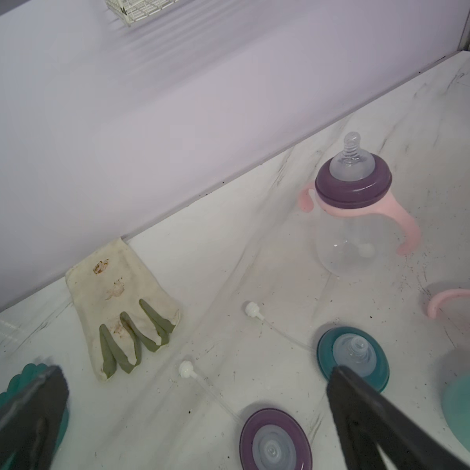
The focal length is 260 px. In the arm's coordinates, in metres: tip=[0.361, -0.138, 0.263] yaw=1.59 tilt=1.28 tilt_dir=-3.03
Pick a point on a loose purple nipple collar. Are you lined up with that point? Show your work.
Loose purple nipple collar: pixel (275, 443)
Where the gripper would land if lowered straight down: (281, 468)
Offset right in the image ≈ 0.000 m
Offset up in the image ≈ 0.013 m
Image right, in the arm's axes = (cos(yaw), sin(yaw)) = (cos(1.59), sin(1.59)) = (-0.019, 1.000)
Image up, in the arm's axes = (-sin(yaw), cos(yaw)) = (-1.000, -0.019)
Move = offset right · image right + offset up · image up = 0.000 · (-0.019, 1.000) + 0.013 · (-1.000, -0.019) = (-0.013, 0.000) m
New position = tip + move = (0.361, -0.138) + (-0.013, 0.000) = (0.348, -0.138) m
Distance to move = √((-0.013)² + 0.000²) = 0.013 m
Lined up (within 0.02 m)? 0.013 < 0.02, so yes
